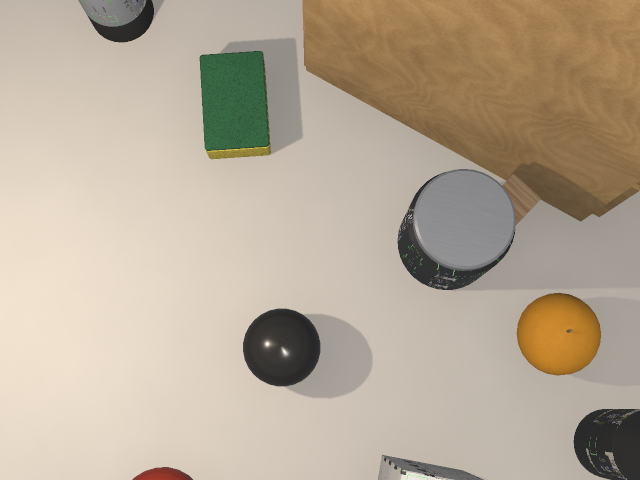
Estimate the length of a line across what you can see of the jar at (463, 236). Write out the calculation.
True size ≈ 8.5 cm
Edges: (418, 191), (493, 266)
Apparent size = sqrt((493 - 418)^2 + (266 - 191)^2) = 106 px
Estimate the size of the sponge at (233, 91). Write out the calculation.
True size ≈ 9.2 cm
Edges: (231, 53), (238, 156)
Apparent size = sqrt((238 - 231)^2 + (156 - 53)^2) = 103 px
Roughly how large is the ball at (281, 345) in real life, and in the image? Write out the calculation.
True size ≈ 6.4 cm
Edges: (281, 309), (281, 385)
Apparent size = 385 - 309 = 76 px
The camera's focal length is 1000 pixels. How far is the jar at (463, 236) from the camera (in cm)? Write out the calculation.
Depth = focal length * true size / apparent size = 1000 * 8.5 / 106 = 80.2 cm
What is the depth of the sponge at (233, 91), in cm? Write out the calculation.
Depth = focal length * true size / apparent size = 1000 * 9.2 / 103 = 89.3 cm
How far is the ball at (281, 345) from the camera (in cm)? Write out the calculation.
Depth = focal length * true size / apparent size = 1000 * 6.4 / 76 = 84.2 cm
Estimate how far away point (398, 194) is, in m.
0.914
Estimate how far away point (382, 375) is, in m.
0.888
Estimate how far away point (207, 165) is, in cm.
91.8
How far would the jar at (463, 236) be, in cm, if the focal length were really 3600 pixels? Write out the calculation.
Depth = focal length * true size / apparent size = 3600 * 8.5 / 106 = 288.7 cm
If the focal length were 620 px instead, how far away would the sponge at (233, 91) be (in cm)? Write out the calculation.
Depth = focal length * true size / apparent size = 620 * 9.2 / 103 = 55.4 cm
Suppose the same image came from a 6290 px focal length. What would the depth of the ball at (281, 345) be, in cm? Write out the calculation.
Depth = focal length * true size / apparent size = 6290 * 6.4 / 76 = 529.7 cm
